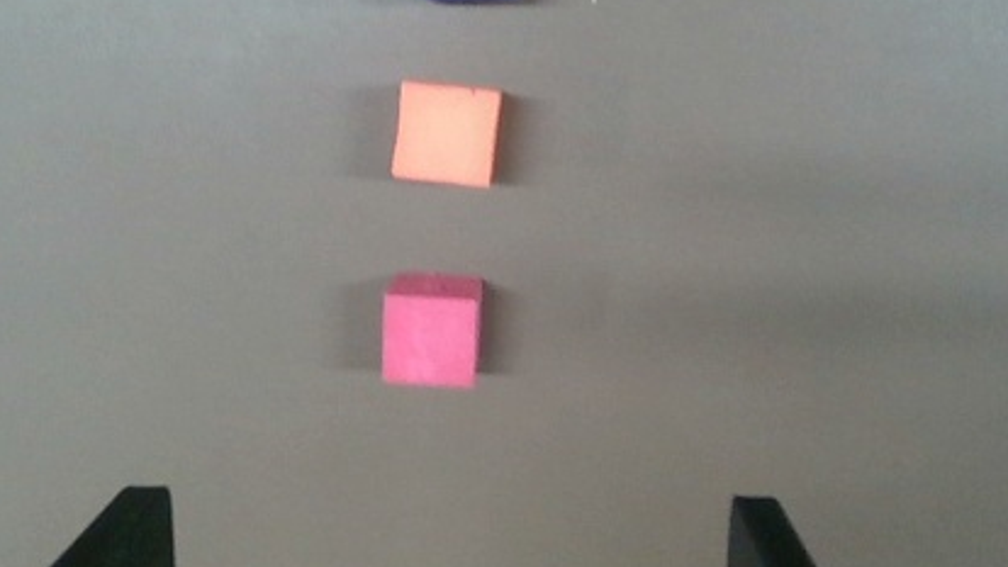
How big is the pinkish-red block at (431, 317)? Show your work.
Physical size ≈ 7.5 cm
Edge pixels: (427, 385), (435, 274)
Size in pixels = sqrt((435 - 427)^2 + (385 - 274)^2) = 111 px
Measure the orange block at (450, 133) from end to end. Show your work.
Physical size ≈ 6.1 cm
Edge pixels: (398, 128), (495, 139)
Size in pixels = sqrt((495 - 398)^2 + (139 - 128)^2) = 98 px
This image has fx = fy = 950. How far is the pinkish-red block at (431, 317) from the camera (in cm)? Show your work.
Distance = focal length * physical size / size in pixels = 950 * 7.5 / 111 = 64.2 cm
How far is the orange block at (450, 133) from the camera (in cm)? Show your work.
Distance = focal length * physical size / size in pixels = 950 * 6.1 / 98 = 59.1 cm
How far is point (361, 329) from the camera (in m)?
0.671
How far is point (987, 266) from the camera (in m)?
0.657
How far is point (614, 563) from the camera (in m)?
0.693
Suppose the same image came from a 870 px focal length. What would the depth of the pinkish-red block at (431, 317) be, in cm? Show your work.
Distance = focal length * physical size / size in pixels = 870 * 7.5 / 111 = 58.8 cm
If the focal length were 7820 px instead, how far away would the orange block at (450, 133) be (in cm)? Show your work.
Distance = focal length * physical size / size in pixels = 7820 * 6.1 / 98 = 486.8 cm
